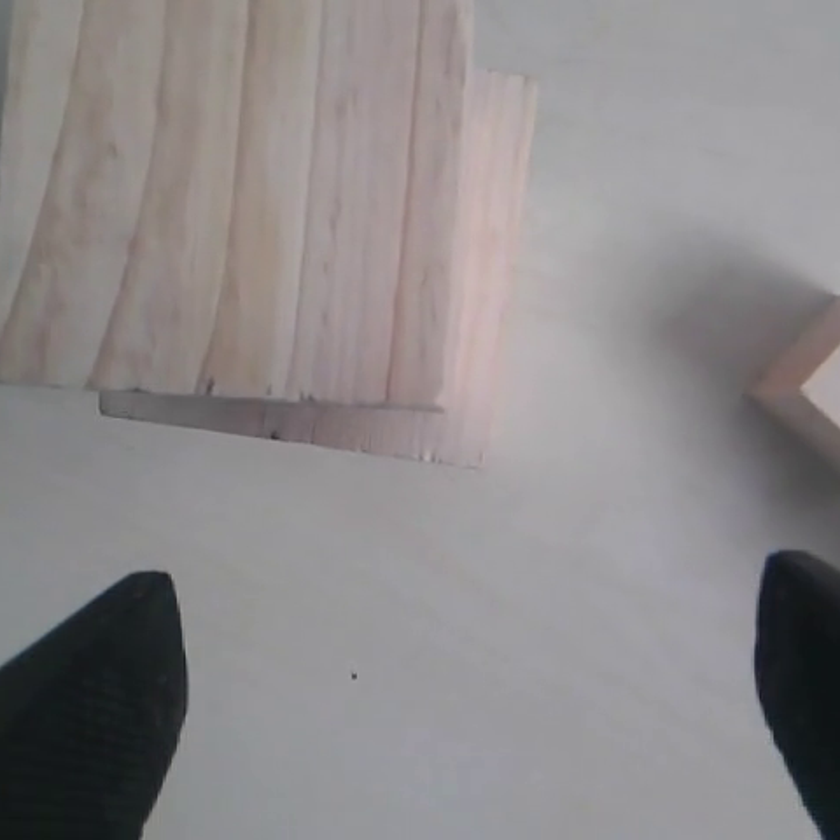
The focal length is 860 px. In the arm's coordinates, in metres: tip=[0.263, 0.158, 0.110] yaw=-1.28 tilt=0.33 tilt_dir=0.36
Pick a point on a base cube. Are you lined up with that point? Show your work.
Base cube: pixel (490, 263)
Spot straight below the gripper: (461, 490)
Error right in the picture ≈ 0.005 m
Error up in the picture ≈ 0.057 m
Picture right, in the arm's axes = (cos(yaw), sin(yaw)) = (cos(-1.28), sin(-1.28)) = (0.287, -0.958)
Picture up, in the arm's axes = (-sin(yaw), cos(yaw)) = (0.958, 0.287)
Move = error right × picture right + error up × picture up = 0.005 × (0.287, -0.958) + 0.057 × (0.958, 0.287) = (0.056, 0.012) m
New position = tip + move = (0.263, 0.158) + (0.056, 0.012) = (0.319, 0.170) m
Length of the move = √(0.056² + 0.012²) = 0.057 m
Lined up (within 0.02 m)? 0.057 ≥ 0.02, so no
